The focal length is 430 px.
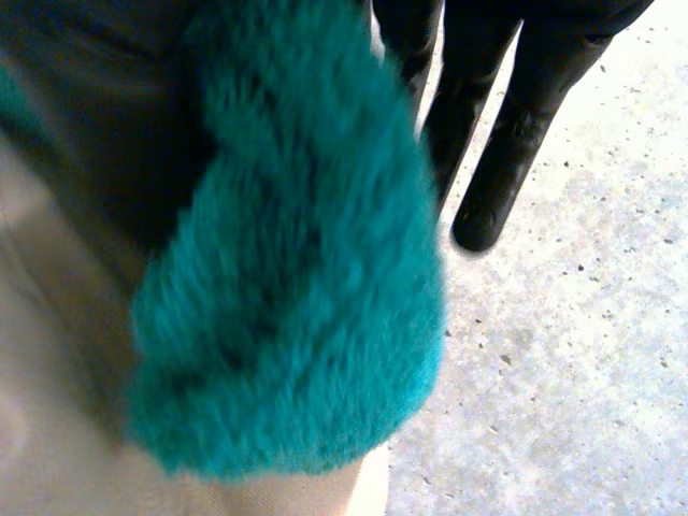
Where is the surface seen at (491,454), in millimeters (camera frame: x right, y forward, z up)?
(174, 484, -230)

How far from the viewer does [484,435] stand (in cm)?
48.8

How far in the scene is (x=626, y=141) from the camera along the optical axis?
530mm

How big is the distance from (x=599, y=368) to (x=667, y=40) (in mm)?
434

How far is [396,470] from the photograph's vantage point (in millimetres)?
491

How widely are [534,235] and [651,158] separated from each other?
17.8 centimetres

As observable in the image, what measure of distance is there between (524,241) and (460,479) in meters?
0.29

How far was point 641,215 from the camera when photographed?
0.51m

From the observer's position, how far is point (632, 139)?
530 mm

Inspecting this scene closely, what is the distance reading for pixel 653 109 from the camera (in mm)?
534

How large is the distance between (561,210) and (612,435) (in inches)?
10.50

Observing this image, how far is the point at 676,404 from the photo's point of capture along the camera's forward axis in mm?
472

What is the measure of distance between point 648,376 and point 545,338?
0.12m

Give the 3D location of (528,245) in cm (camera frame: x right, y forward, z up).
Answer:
(23.1, 51.9, 1.1)

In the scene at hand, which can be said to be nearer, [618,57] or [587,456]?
[587,456]

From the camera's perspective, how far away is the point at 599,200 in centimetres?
52.1

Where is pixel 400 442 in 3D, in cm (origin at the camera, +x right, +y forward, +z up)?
(7.1, 49.6, -22.1)

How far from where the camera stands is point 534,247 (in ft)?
1.70

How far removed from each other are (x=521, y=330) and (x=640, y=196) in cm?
22.4

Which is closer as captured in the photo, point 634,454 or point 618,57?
point 634,454
